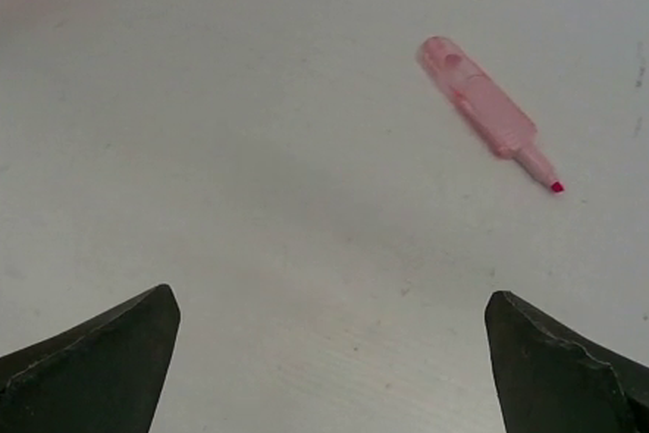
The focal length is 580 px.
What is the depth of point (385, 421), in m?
0.28
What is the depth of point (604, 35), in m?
0.35
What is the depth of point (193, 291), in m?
0.29
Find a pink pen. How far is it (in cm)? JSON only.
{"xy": [486, 106], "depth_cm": 32.2}
